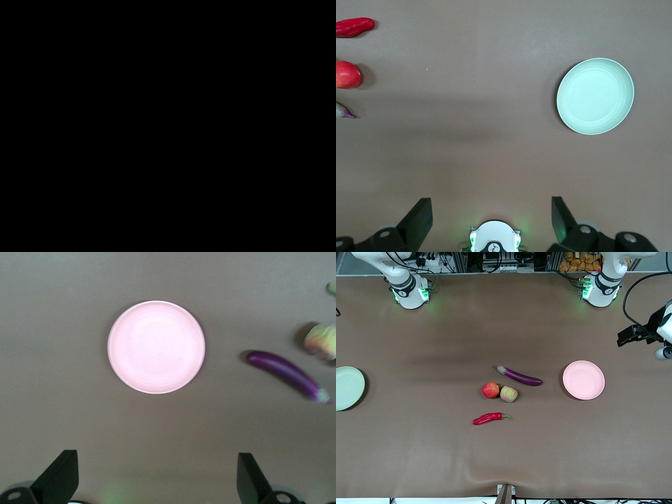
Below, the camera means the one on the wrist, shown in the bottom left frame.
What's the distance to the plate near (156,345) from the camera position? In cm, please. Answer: 57.8 centimeters
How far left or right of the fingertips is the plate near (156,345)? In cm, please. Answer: left 2.9 centimeters
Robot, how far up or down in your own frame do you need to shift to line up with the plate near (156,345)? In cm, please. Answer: up 6.7 centimeters
